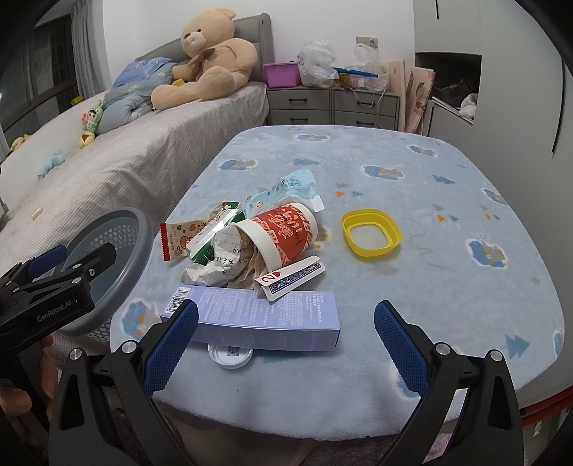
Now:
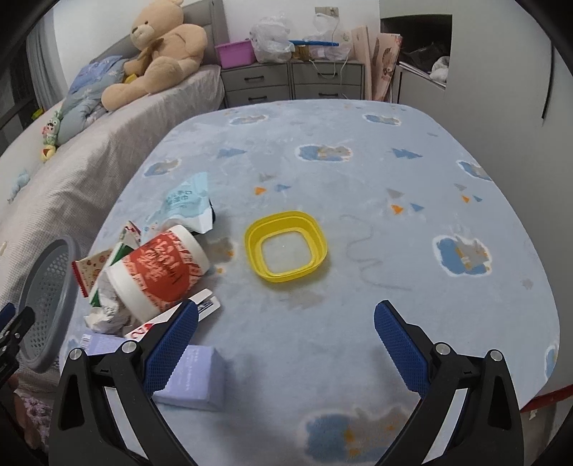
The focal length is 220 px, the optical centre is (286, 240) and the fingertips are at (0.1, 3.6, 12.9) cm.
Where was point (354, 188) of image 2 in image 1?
[409, 200]
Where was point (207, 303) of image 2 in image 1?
[316, 265]
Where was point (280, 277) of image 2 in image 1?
[369, 251]
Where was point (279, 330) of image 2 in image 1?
[371, 290]
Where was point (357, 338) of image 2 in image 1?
[425, 298]
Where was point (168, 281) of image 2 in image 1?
[293, 241]
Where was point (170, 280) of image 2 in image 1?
[295, 240]
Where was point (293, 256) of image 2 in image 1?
[374, 240]
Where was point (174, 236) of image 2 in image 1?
[296, 209]
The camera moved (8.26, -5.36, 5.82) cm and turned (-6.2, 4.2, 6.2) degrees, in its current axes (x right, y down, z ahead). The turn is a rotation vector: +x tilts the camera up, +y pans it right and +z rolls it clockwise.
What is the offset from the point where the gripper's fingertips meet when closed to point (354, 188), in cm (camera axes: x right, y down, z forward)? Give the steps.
In image 1: (409, 200)
Lens distortion: too large to triangulate
Depth by eye ≈ 26.2 cm
Right of the camera ≈ 8.5 cm
Down from the camera ≈ -6.5 cm
From the fingertips = (right, down, depth) - fingertips = (8.5, -6.5, 26.2) - (0.1, 3.6, 12.9) = (8.4, -10.1, 13.3) cm
Would the fingertips close on that exact spot? no
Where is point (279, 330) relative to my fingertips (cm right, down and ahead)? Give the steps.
In image 1: (371, 290)
Lens distortion: too large to triangulate
Depth by eye ≈ 16.7 cm
Right of the camera ≈ -0.6 cm
Down from the camera ≈ 7.3 cm
From the fingertips = (right, down, depth) - fingertips = (-0.6, 7.3, 16.7) - (0.1, 3.6, 12.9) = (-0.7, 3.7, 3.8) cm
Would the fingertips close on that exact spot? no
